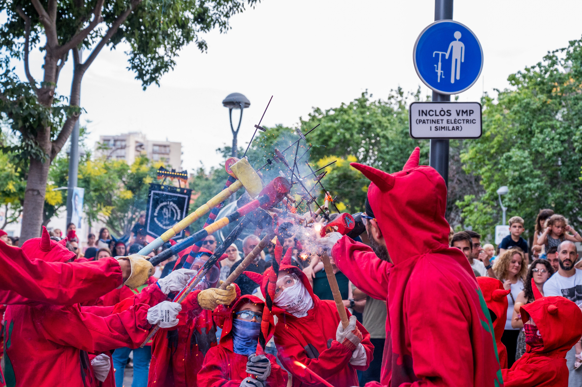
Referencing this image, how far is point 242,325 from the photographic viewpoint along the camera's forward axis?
3898 mm

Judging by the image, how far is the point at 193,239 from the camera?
10.3 ft

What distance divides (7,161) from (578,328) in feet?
76.7

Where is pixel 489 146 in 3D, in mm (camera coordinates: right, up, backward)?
(9604, 2287, -25109)

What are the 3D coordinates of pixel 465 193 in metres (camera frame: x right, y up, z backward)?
(9.92, 0.00, -29.47)

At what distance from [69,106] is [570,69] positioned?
18472mm

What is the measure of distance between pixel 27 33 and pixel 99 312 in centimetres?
837

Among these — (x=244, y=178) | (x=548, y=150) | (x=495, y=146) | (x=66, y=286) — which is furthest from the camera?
(x=495, y=146)

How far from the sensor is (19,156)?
9570mm

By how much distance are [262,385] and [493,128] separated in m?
23.4

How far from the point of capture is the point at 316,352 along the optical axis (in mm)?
3877

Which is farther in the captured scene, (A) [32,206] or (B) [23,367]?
(A) [32,206]

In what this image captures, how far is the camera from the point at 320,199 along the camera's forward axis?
12.4 ft

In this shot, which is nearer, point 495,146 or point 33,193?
point 33,193

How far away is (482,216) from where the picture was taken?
977 inches

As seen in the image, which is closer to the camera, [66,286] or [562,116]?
[66,286]

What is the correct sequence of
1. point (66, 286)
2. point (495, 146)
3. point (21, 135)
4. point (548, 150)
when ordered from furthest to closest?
point (495, 146) → point (548, 150) → point (21, 135) → point (66, 286)

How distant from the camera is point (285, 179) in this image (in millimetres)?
3338

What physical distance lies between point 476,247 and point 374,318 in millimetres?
2174

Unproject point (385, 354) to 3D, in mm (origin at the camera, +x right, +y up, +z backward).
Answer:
(427, -730, -2342)

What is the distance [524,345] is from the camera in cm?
527

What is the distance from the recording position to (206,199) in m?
8.39

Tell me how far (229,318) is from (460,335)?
232cm
